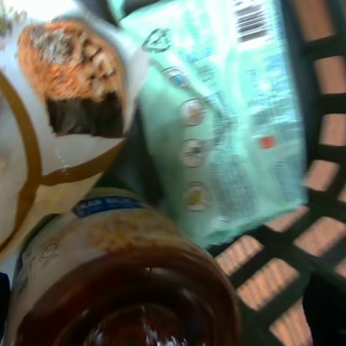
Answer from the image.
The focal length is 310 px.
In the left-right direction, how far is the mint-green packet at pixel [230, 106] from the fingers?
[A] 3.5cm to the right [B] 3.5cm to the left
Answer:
[A] 3.5cm to the right
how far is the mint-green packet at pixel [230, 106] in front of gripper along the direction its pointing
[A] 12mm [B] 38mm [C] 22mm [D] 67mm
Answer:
[D] 67mm
